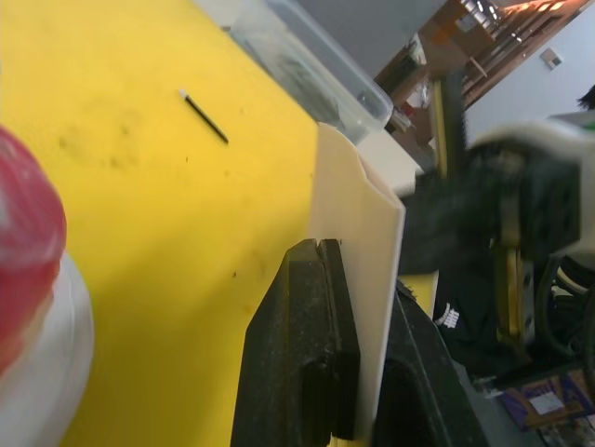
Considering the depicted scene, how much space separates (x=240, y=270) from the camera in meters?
0.210

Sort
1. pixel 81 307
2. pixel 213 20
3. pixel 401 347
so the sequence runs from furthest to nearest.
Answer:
pixel 213 20, pixel 81 307, pixel 401 347

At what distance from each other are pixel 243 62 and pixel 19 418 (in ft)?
1.180

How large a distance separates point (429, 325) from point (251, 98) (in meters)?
0.319

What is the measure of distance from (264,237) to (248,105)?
5.89 inches

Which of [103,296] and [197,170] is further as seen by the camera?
[197,170]

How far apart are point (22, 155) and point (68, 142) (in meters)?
0.100

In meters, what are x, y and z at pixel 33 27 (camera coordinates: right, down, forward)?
(-0.156, -0.117, 0.222)

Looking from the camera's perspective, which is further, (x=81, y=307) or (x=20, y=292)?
(x=81, y=307)

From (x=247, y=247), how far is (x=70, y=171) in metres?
0.101

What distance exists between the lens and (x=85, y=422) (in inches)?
4.98

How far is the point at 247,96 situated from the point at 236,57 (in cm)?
6.8

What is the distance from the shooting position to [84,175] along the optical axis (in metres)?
0.182

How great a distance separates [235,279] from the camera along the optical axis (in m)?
0.204

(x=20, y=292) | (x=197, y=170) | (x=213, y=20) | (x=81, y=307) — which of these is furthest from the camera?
(x=213, y=20)

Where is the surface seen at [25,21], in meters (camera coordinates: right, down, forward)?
(-0.159, -0.119, 0.220)

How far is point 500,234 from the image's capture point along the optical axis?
14.1cm

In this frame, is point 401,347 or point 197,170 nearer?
point 401,347

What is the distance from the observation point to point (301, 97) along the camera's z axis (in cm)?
41.9

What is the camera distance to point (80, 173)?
0.596 ft

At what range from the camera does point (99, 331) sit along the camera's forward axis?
0.145m

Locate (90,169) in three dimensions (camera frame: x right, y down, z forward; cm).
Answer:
(-10.3, -2.7, 18.7)

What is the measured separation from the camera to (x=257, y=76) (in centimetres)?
38.8
